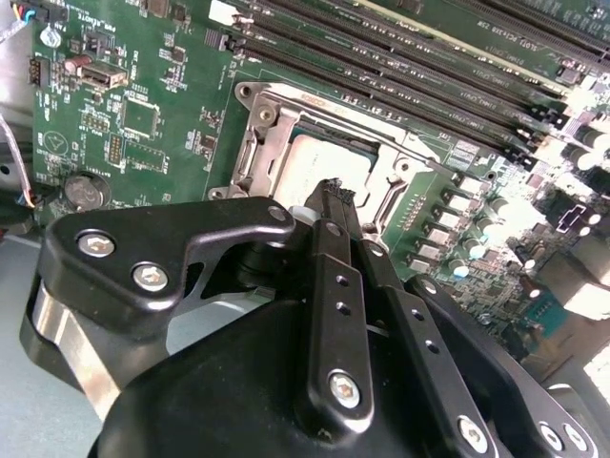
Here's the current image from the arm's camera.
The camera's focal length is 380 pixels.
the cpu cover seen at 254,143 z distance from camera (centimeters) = 17.8
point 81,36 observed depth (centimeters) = 16.4
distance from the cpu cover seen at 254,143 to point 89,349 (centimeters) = 12.9
